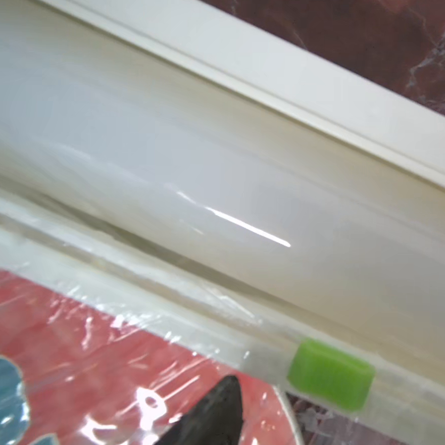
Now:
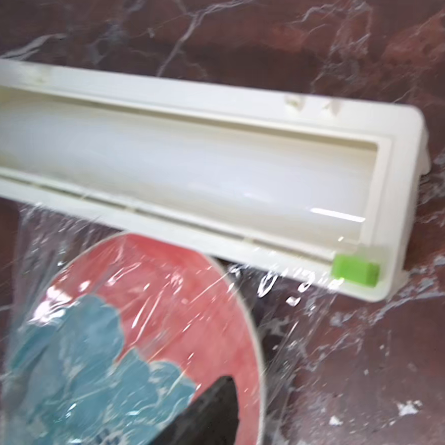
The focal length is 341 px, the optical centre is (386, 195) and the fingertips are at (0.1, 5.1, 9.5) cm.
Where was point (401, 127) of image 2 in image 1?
out of view
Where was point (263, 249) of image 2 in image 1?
[422, 412]
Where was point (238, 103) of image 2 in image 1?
[384, 119]
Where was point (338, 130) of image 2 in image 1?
out of view
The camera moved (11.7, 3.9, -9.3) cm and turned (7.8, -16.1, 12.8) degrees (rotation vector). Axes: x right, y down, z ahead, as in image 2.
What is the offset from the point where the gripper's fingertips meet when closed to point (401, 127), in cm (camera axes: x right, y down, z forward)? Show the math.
Match in image 1: out of view, so can't triangulate
Depth by eye ~ 17.4 cm
Right of the camera ~ 0.7 cm
Down from the camera ~ -3.3 cm
From the fingertips = (right, down, depth) - fingertips = (0.7, -3.3, 17.4) - (0.1, 5.1, 9.5) = (0.6, -8.4, 7.9) cm
Would the fingertips close on that exact spot? no
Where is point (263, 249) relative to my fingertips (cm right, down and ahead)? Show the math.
Match in image 1: (422, 412)
Lens distortion: small
With the camera's turn undone = (422, 412) rotated by (-7.8, 16.1, -12.8) degrees = (600, 483)
Shift in x = 600 - 263 = 337 px
Pixels from centre = 600 - 386 = 214 px
Depth = (focal length * move right - pixels from centre * move ahead) / shift = (341 * 11.7 - 214 * (-9.3)) / 337 = (3989.7 - (-1990.2)) / 337 = 5979.9 / 337 = 17.7 cm
Right of the camera ~ -6.4 cm
Down from the camera ~ 2.6 cm
From the fingertips = (right, down, depth) - fingertips = (-6.4, 2.6, 17.7) - (0.1, 5.1, 9.5) = (-6.5, -2.5, 8.2) cm
Would the fingertips close on that exact spot? no
